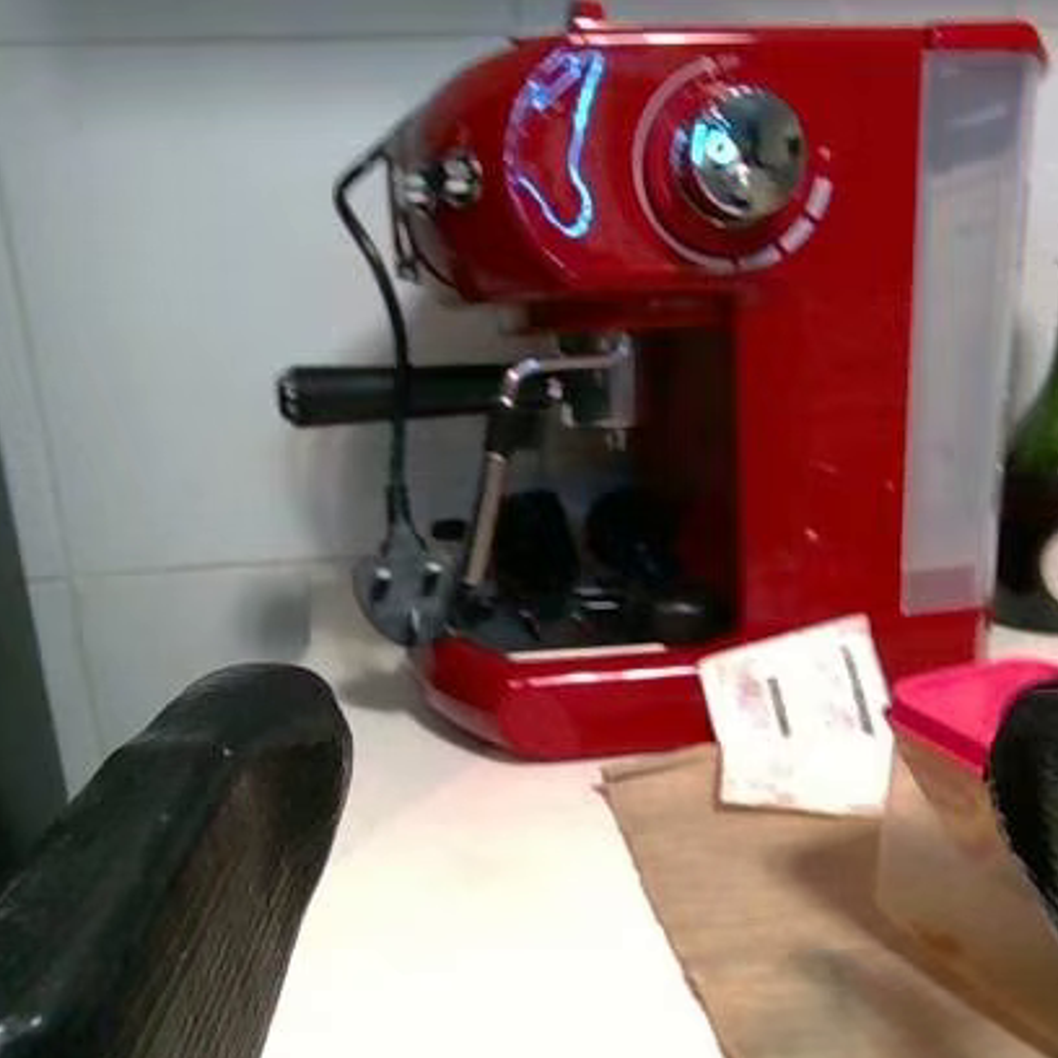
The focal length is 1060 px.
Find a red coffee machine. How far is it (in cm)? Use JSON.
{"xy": [745, 234], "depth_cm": 39.1}
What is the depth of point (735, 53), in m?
0.374
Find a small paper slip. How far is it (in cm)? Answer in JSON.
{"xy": [797, 701], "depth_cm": 42.7}
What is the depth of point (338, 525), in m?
0.619
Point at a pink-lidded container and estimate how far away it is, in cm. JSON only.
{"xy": [940, 753], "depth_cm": 25.6}
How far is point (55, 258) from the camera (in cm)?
56.6
